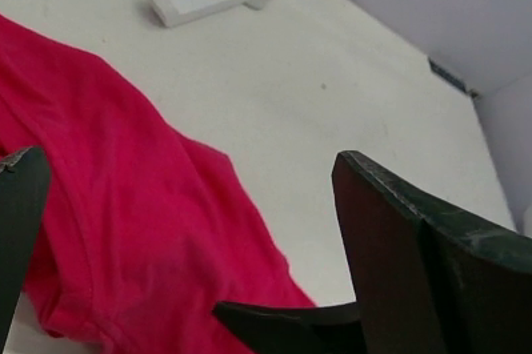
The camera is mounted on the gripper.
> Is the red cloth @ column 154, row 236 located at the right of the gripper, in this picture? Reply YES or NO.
NO
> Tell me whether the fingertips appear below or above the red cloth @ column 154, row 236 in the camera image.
above
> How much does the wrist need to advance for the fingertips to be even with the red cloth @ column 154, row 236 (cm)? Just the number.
6.4
